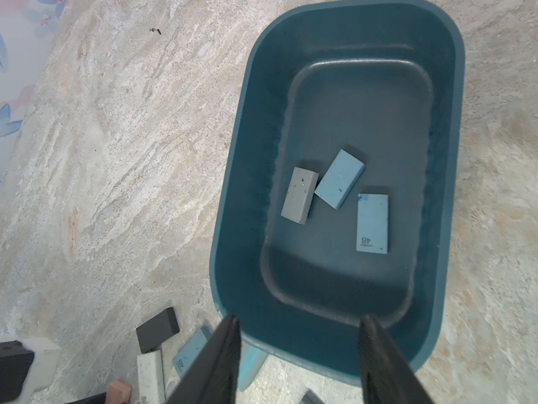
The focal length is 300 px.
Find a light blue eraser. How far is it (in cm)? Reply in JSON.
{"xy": [345, 168], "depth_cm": 25.9}
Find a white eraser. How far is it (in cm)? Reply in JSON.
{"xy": [150, 375], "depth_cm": 29.5}
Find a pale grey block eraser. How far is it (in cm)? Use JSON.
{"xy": [301, 187], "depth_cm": 26.9}
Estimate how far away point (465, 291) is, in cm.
22.4
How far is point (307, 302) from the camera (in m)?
0.26
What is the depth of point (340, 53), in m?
0.28
